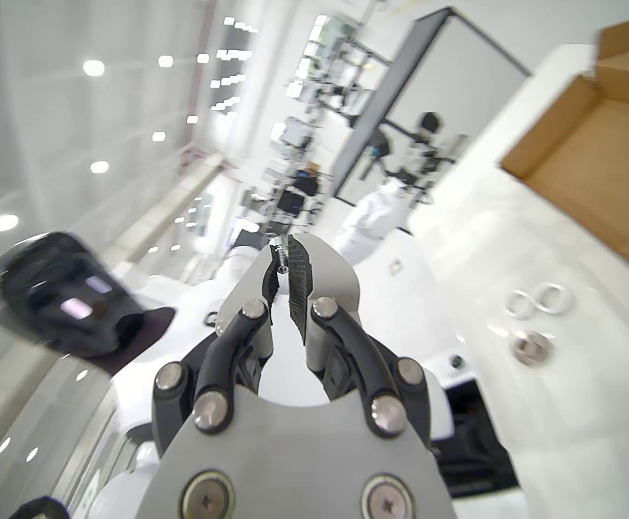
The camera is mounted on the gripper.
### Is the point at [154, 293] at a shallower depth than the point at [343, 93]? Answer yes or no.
no

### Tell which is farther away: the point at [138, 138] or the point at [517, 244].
point at [138, 138]

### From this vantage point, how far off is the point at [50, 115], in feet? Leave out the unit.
9.6

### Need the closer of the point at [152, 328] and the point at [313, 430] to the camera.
point at [313, 430]

